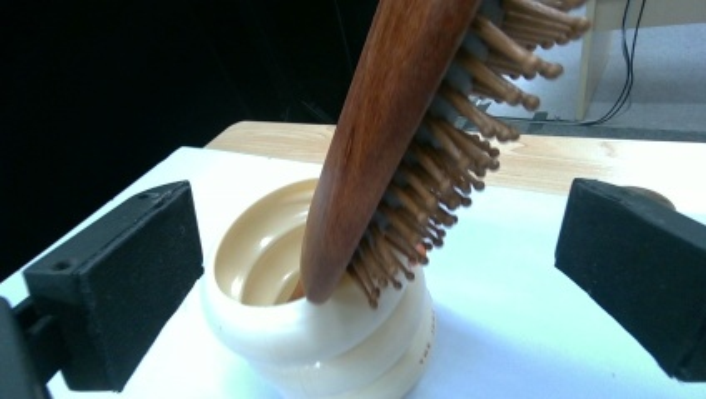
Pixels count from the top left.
<question>What's the depth to the point at (517,193) in centimetres?</question>
<answer>28.0 cm</answer>
<question>What's the depth to the point at (691,135) in centimetres?</question>
<answer>111.3 cm</answer>
<question>What's the depth to the point at (135,341) in centimetres?</question>
<answer>6.8 cm</answer>
<question>What's the depth to the point at (620,135) in centimetres?</question>
<answer>120.3 cm</answer>
<question>What's the depth to the point at (178,208) in centimetres?</question>
<answer>8.2 cm</answer>
<question>What's the depth to the point at (285,64) in centimetres?</question>
<answer>130.8 cm</answer>
<question>distance camera the point at (395,349)
Measure in centimetres.</question>
<answer>16.8 cm</answer>
<question>Estimate how far the point at (285,64) lies from the point at (178,208) in the physical scene. Measure in centimetres.</question>
<answer>133.7 cm</answer>
